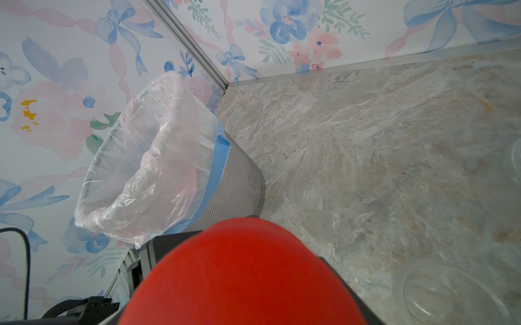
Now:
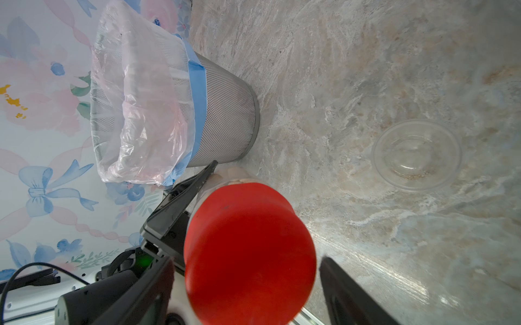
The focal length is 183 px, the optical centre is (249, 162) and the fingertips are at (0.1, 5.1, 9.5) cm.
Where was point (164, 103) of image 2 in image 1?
[183, 164]
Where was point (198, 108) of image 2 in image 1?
[212, 178]
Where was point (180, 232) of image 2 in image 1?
out of view
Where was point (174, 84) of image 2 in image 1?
[198, 149]
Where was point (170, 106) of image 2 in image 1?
[188, 169]
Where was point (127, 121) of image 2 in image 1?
[141, 171]
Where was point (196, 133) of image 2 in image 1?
[202, 201]
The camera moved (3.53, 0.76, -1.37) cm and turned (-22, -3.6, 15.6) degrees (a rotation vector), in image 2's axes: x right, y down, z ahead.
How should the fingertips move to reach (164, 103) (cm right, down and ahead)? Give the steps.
Same point in image 1: (183, 164)
Lens distortion: small
Without the rotation = (183, 164) rotated by (22, 3.6, -15.6) degrees = (186, 110)
Shift in x = 186 − 164 = 22 px
Pixels from centre = 186 − 249 = -63 px
Depth = (focal length × move right − pixels from centre × move ahead) / shift = (183 × 3.53 − (-63) × (-1.37)) / 22 = (645.99 − 86.31) / 22 = 559.68 / 22 = 25.4 cm
Right of the camera ≈ -11.9 cm
Down from the camera ≈ -7.8 cm
Offset = (right, down, depth) − fingertips = (-11.9, -7.8, 25.4) − (0.1, 5.1, 9.5) = (-12.0, -12.9, 15.9) cm
If I closed now, would that point be between the fingertips? no
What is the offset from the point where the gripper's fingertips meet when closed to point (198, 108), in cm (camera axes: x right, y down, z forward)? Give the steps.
Same point in image 1: (212, 178)
Lens distortion: small
Without the rotation = (212, 178) rotated by (22, 3.6, -15.6) degrees = (219, 115)
Shift in x = 219 − 198 = 21 px
Pixels from centre = 219 − 249 = -30 px
Depth = (focal length × move right − pixels from centre × move ahead) / shift = (183 × 3.53 − (-30) × (-1.37)) / 21 = (645.99 − 41.1) / 21 = 604.89 / 21 = 28.8 cm
Right of the camera ≈ -8.0 cm
Down from the camera ≈ -7.9 cm
Offset = (right, down, depth) − fingertips = (-8.0, -7.9, 28.8) − (0.1, 5.1, 9.5) = (-8.1, -13.0, 19.3) cm
If I closed now, would that point be between the fingertips? no
